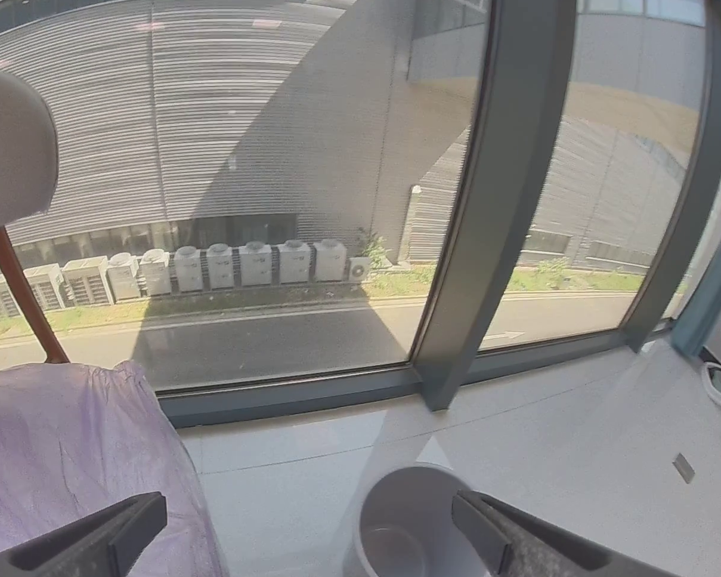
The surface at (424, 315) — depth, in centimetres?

85.0

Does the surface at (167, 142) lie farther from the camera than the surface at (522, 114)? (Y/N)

N

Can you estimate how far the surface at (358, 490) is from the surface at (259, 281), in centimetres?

52.3

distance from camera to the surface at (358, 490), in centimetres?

61.4

